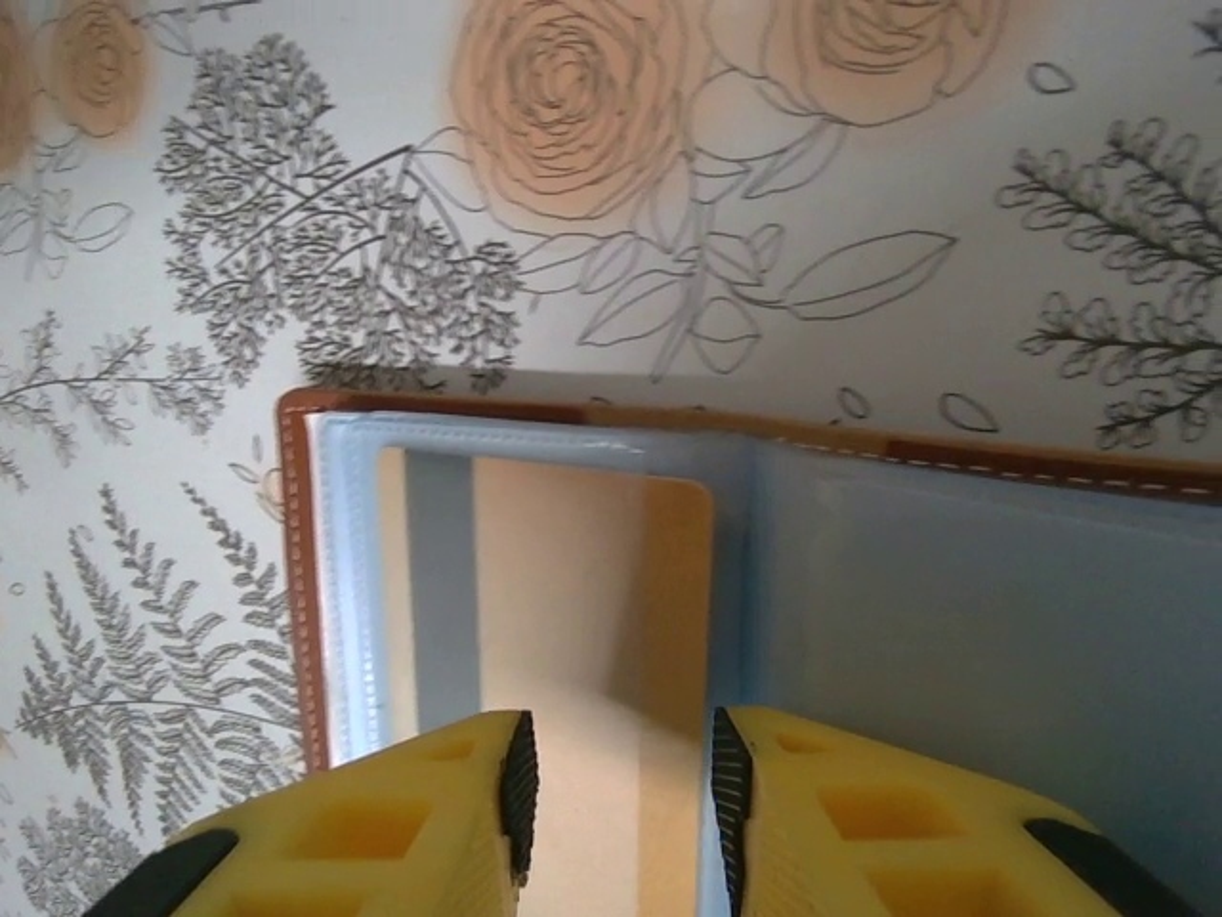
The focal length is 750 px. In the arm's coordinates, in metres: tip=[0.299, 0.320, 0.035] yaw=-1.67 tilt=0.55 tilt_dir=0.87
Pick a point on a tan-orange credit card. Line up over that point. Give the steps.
Tan-orange credit card: at (573, 574)
Where the gripper would land: (653, 713)
Error right in the picture ≈ -0.011 m
Error up in the picture ≈ 0.019 m
Picture right, in the arm's axes = (cos(yaw), sin(yaw)) = (cos(-1.67), sin(-1.67)) = (-0.099, -0.995)
Picture up, in the arm's axes = (-sin(yaw), cos(yaw)) = (0.995, -0.099)
Move = error right × picture right + error up × picture up = -0.011 × (-0.099, -0.995) + 0.019 × (0.995, -0.099) = (0.020, 0.009) m
Goal = tip + move = (0.299, 0.320) + (0.020, 0.009) = (0.319, 0.329) m
Distance to move = √(0.020² + 0.009²) = 0.022 m
Lined up already (within 0.02 m)? 0.022 ≥ 0.02, so no
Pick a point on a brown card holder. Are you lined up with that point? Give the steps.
Brown card holder: at (296, 574)
Where the gripper would land: (653, 713)
Error right in the picture ≈ -0.071 m
Error up in the picture ≈ 0.010 m
Picture right, in the arm's axes = (cos(yaw), sin(yaw)) = (cos(-1.67), sin(-1.67)) = (-0.099, -0.995)
Picture up, in the arm's axes = (-sin(yaw), cos(yaw)) = (0.995, -0.099)
Move = error right × picture right + error up × picture up = -0.071 × (-0.099, -0.995) + 0.010 × (0.995, -0.099) = (0.017, 0.070) m
Goal = tip + move = (0.299, 0.320) + (0.017, 0.070) = (0.316, 0.390) m
Distance to move = √(0.017² + 0.070²) = 0.072 m
Lined up (within 0.02 m)? 0.072 ≥ 0.02, so no
